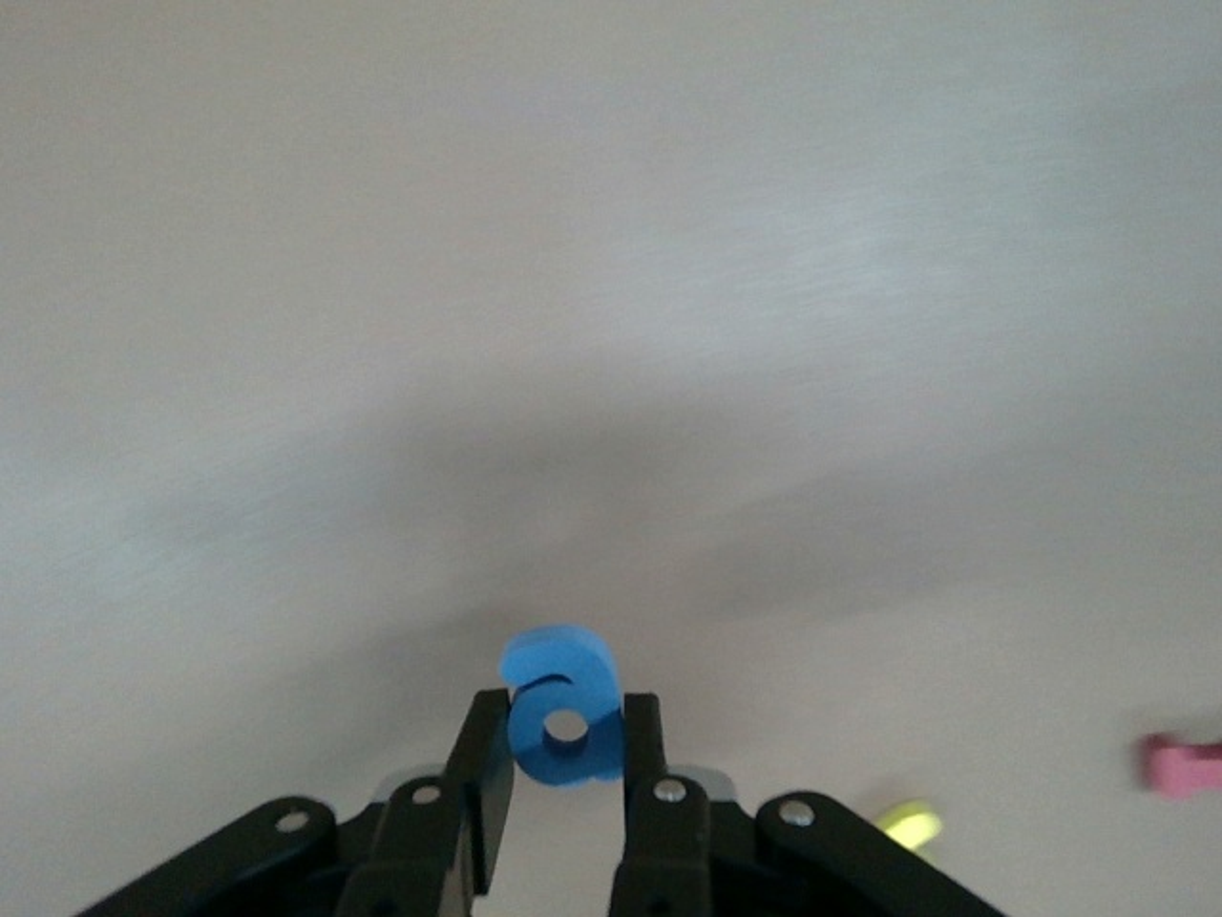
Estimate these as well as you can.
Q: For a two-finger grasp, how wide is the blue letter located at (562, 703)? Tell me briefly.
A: It measures about 2.2 centimeters.
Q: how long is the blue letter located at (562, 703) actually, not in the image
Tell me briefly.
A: Roughly 3.2 centimeters at its longest.
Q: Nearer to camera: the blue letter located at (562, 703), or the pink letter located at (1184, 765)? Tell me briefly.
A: Looks like the blue letter.
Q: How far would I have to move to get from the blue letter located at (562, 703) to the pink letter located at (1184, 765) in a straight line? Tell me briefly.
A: Estimated: 18.7 centimeters.
